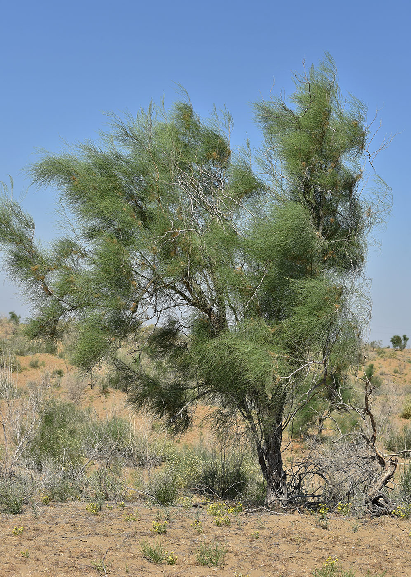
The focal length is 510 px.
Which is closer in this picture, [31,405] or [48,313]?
[48,313]

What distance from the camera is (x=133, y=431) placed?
31.6ft

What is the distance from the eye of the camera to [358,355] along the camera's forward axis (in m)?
6.55

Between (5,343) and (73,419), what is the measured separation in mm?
7782

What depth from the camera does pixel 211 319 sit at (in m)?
7.04

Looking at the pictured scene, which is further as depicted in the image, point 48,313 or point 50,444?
point 50,444

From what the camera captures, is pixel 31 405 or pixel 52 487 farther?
pixel 31 405

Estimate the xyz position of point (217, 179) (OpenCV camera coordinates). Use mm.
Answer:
(181, -1605, 7430)

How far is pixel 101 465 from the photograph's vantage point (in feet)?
27.6

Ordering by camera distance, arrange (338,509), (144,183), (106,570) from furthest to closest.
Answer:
(144,183), (338,509), (106,570)

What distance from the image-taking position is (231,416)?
7.57 m

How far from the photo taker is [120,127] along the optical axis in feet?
25.5

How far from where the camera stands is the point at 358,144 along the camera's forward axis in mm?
7070

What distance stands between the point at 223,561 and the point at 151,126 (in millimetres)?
5810

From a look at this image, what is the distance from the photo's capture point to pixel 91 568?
4.36 metres

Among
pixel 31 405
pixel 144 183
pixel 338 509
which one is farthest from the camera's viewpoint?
pixel 31 405

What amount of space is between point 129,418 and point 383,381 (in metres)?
15.4

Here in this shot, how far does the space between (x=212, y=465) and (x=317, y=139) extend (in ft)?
18.5

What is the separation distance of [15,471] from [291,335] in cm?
477

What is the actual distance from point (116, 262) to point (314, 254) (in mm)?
2553

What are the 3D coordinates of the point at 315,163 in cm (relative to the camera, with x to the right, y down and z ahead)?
(154, -175, 705)

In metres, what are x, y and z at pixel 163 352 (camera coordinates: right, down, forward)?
(-0.65, 0.98, 7.80)

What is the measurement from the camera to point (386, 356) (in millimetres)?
34719
